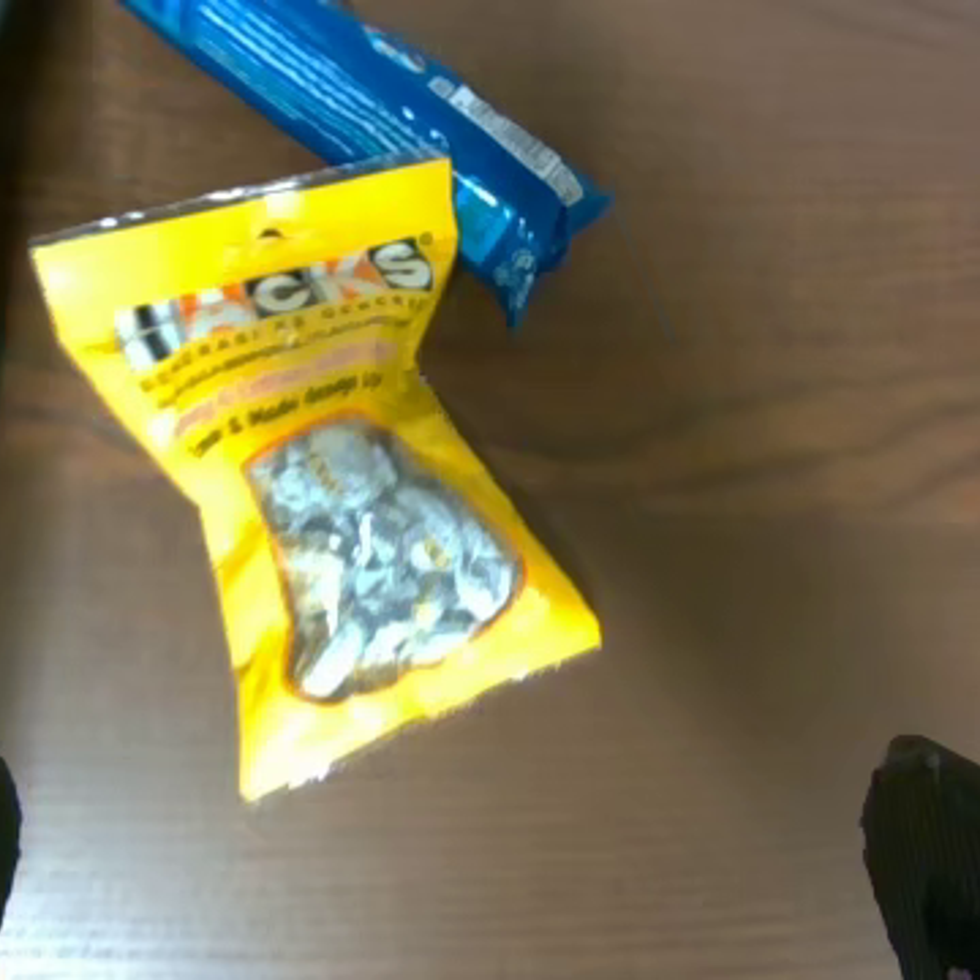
To line up with the gripper, the yellow bag at pixel (243,300) must be moved to the right in this image.
The yellow bag at pixel (243,300) is the target; the vertical direction the dark blue snack packet needs to travel in the image is down.
Side of the dark blue snack packet the gripper is on (as seen in the image): right
